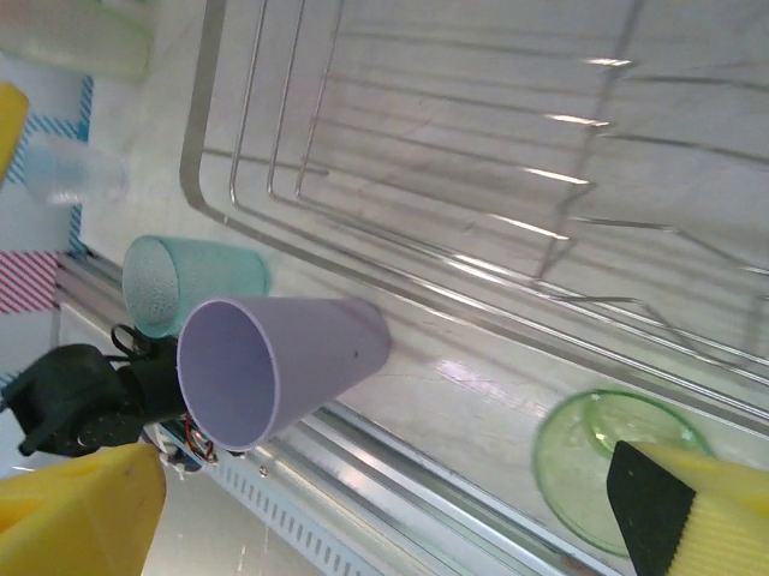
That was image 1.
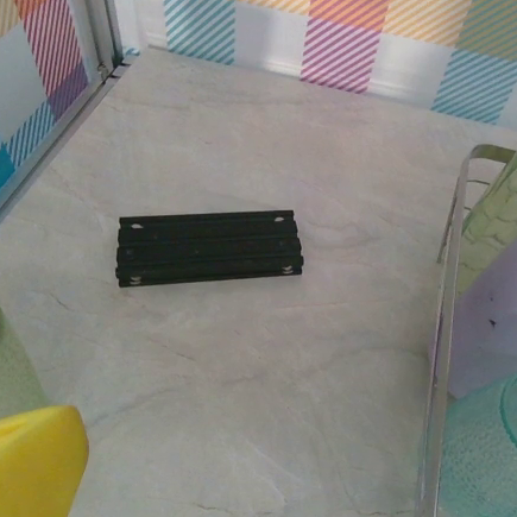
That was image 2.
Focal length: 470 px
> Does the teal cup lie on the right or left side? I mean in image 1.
Left.
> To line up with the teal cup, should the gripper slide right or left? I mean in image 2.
Right.
